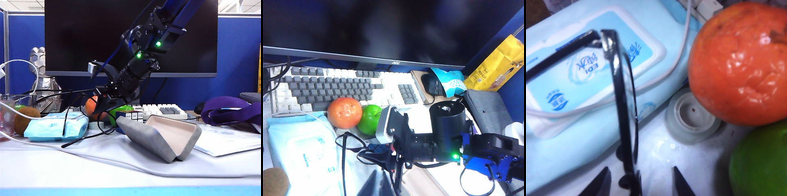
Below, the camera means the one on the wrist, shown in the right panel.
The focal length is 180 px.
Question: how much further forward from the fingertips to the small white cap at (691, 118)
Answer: Looks like 6.8 cm.

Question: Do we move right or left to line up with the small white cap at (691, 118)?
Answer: Right, I think.

